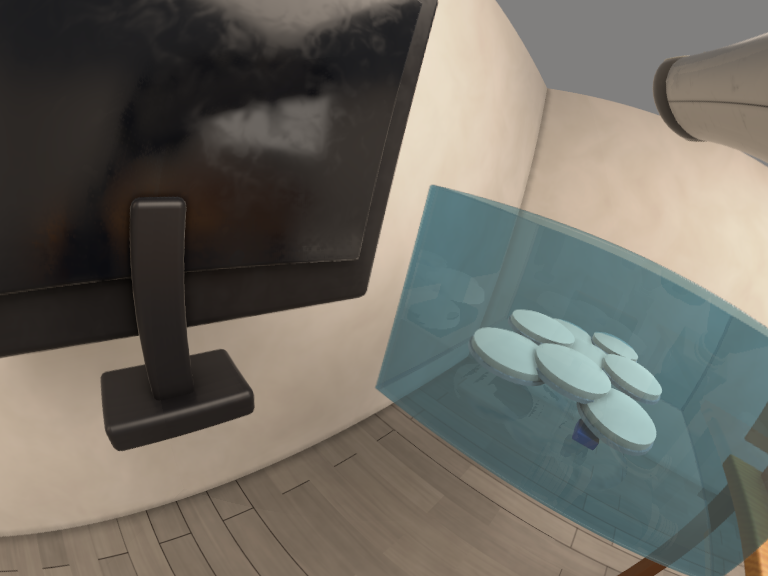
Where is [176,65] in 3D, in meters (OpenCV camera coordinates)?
(-0.161, -0.173, 0.143)

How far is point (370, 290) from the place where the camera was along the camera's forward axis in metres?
0.94

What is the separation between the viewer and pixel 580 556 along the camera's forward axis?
634mm

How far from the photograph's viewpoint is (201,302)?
0.26 m

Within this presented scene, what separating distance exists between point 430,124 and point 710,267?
169.2 cm

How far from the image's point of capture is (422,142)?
0.83 meters

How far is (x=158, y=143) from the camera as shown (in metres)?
0.17

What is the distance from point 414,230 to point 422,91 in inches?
17.99

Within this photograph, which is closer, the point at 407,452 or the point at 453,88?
the point at 453,88

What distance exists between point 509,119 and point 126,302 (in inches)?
60.19

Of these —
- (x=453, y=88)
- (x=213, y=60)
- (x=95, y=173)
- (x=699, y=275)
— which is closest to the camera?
(x=95, y=173)

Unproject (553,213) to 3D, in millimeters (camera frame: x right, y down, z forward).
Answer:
(1021, -449, 1550)

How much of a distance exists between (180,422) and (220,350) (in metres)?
0.12

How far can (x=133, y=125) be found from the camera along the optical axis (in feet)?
0.47

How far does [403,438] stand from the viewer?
1.22 m

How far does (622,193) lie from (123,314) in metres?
1.98

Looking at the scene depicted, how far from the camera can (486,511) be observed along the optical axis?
88.4 centimetres

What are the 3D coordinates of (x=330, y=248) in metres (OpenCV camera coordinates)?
(-0.063, -0.047, 0.346)

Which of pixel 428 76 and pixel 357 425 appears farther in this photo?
pixel 357 425

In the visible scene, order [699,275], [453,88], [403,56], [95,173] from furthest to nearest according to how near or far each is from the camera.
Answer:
1. [699,275]
2. [453,88]
3. [403,56]
4. [95,173]

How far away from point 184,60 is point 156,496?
107.6cm

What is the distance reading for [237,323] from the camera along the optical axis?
0.63 meters

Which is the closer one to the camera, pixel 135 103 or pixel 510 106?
pixel 135 103
